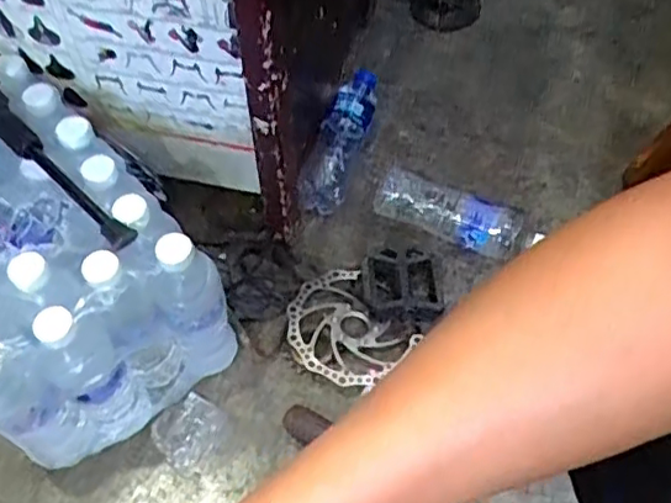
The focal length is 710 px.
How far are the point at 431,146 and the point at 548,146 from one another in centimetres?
15.2

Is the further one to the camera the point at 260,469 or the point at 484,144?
the point at 484,144

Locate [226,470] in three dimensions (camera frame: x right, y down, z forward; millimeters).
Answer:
(-114, 228, 743)

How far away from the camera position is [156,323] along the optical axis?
0.68 metres

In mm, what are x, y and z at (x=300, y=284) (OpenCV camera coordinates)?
(-41, 38, 840)

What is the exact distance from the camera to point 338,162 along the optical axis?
89.8cm

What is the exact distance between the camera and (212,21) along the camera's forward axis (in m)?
0.67

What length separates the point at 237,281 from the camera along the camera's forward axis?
2.736ft

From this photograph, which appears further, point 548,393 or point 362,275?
point 362,275

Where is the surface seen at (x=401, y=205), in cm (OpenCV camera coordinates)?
(8.2, -5.8, 88.9)

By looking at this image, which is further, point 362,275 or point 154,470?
point 362,275

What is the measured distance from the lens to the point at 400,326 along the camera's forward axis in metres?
0.80

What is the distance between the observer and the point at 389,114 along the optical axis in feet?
3.16

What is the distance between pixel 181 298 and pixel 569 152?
21.95 inches

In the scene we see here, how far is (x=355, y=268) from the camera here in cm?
85.3

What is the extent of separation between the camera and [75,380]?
0.62 m

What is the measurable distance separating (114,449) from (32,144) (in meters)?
0.33

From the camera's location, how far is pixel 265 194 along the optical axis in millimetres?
784

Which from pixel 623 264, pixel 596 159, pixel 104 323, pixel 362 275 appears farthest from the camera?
pixel 596 159

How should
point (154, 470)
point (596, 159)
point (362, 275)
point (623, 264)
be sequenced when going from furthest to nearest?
point (596, 159)
point (362, 275)
point (154, 470)
point (623, 264)

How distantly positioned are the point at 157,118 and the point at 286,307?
0.26 metres

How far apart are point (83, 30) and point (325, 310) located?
392 mm

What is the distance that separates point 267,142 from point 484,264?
31.6 cm
